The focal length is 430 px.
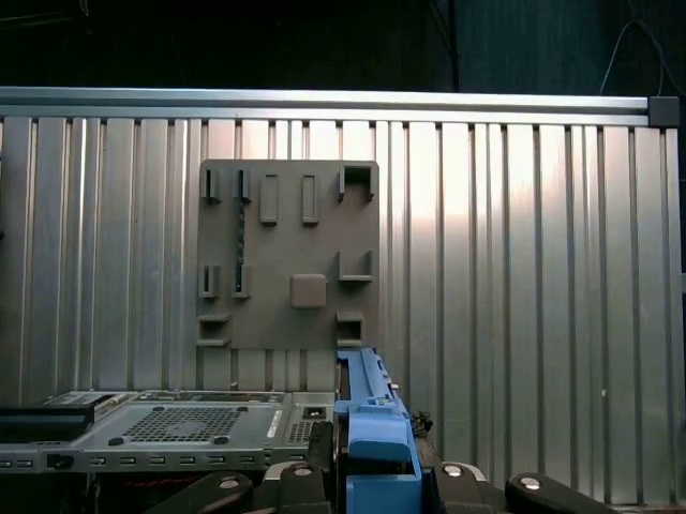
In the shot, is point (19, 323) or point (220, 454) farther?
point (19, 323)

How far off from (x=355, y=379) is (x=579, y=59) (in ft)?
5.14

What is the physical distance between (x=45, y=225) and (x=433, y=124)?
47.1cm

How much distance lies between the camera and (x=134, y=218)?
49.3 centimetres

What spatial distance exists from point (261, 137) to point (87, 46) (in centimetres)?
120.5

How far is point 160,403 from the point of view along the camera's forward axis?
428 millimetres

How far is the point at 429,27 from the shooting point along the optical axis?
4.413ft

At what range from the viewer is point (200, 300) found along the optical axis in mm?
475

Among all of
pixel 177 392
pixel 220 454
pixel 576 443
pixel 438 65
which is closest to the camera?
pixel 220 454

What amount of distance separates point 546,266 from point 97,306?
1.731 ft

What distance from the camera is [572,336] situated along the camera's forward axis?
0.50 m

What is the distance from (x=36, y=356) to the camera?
0.48m

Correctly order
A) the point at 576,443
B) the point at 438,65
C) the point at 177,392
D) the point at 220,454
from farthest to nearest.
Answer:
the point at 438,65 → the point at 576,443 → the point at 177,392 → the point at 220,454

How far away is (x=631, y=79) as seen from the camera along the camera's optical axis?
1359mm

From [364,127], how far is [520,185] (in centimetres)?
19.9

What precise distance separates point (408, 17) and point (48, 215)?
1253 millimetres

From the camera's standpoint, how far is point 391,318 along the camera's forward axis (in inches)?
19.45

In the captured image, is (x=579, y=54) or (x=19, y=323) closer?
(x=19, y=323)

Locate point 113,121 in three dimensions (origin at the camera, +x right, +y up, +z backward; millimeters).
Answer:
(-270, 165, -494)

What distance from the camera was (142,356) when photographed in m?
0.48

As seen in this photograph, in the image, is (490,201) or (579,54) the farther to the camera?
(579,54)

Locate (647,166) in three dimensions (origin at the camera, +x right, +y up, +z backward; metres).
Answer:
(0.372, 0.116, -0.512)

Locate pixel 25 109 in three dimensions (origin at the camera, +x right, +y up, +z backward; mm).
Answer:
(-371, 178, -489)
